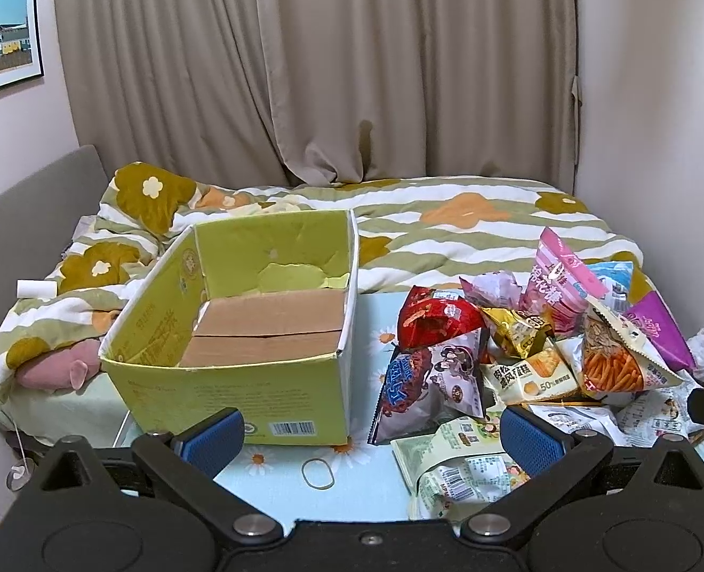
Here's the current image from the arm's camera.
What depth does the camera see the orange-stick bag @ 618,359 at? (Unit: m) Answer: 0.291m
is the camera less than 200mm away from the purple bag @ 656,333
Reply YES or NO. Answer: NO
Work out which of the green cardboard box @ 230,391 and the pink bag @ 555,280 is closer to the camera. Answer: the green cardboard box
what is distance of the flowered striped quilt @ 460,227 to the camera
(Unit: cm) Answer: 112.9cm
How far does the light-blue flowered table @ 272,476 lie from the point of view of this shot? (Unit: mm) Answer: 354mm
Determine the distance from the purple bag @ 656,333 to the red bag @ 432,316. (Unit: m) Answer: 0.262m
